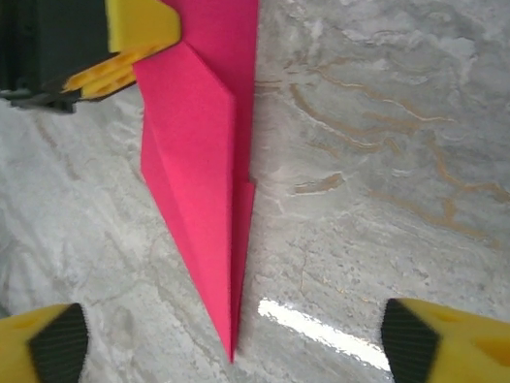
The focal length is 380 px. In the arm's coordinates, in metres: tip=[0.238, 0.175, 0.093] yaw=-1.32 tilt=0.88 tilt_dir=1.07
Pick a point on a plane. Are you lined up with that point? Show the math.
Plane: at (201, 166)
Going straight down, the gripper lands at: (366, 278)
Gap right in the picture ≈ -0.069 m
Gap up in the picture ≈ 0.051 m
Picture right, in the arm's axes = (cos(yaw), sin(yaw)) = (cos(-1.32), sin(-1.32)) = (0.248, -0.969)
Picture up, in the arm's axes = (-sin(yaw), cos(yaw)) = (0.969, 0.248)
Move = gap right × picture right + gap up × picture up = -0.069 × (0.248, -0.969) + 0.051 × (0.969, 0.248) = (0.032, 0.080) m
Goal = tip + move = (0.238, 0.175) + (0.032, 0.080) = (0.270, 0.255) m
Distance to move = √(0.032² + 0.080²) = 0.086 m
Lined up (within 0.02 m)? 0.086 ≥ 0.02, so no
